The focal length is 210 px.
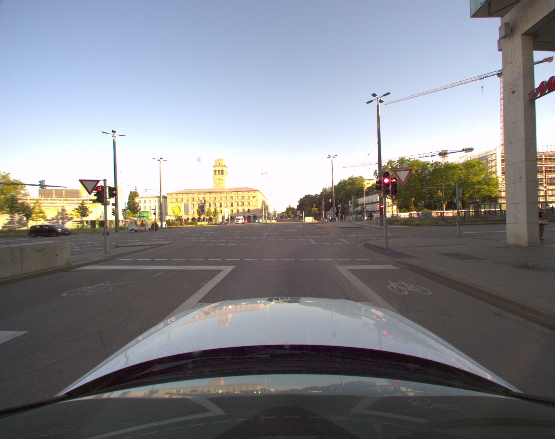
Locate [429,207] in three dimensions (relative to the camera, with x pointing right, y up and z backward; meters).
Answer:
(55.71, 4.10, -77.92)

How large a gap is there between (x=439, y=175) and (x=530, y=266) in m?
78.2

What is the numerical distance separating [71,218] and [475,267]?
85.3m

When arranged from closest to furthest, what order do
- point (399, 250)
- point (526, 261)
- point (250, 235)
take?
1. point (526, 261)
2. point (399, 250)
3. point (250, 235)

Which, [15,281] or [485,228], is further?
[485,228]

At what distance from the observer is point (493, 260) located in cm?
682

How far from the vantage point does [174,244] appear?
12.7 m

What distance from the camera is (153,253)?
30.5 ft

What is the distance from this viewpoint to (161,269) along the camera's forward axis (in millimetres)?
6412

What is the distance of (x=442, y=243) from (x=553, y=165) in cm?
10420

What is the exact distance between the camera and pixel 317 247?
35.8 feet

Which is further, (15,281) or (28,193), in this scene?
(28,193)

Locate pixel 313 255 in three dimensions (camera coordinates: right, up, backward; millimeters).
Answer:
(1331, -1518, -8532)

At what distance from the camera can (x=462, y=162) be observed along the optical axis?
7160cm

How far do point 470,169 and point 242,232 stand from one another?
251 feet

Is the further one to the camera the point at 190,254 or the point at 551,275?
the point at 190,254

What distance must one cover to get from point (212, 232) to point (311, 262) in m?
18.0

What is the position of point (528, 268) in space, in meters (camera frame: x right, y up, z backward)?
(7.00, -1.40, -5.88)

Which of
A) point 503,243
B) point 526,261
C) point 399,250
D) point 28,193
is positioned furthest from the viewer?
point 28,193

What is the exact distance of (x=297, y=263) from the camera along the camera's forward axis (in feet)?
23.2

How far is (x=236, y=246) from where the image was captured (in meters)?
11.6

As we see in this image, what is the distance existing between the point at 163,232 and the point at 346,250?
25368 mm

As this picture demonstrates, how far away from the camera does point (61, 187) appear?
22727mm
